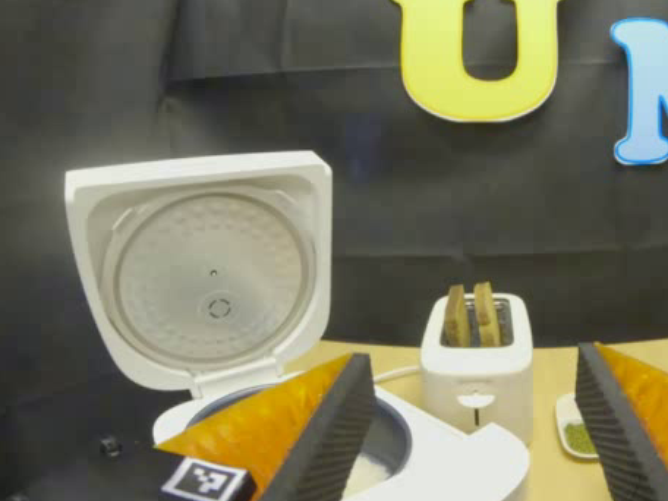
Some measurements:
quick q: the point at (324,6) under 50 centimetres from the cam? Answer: no
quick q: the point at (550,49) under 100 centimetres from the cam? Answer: yes
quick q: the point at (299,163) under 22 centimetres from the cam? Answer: no
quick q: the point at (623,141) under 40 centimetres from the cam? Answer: no
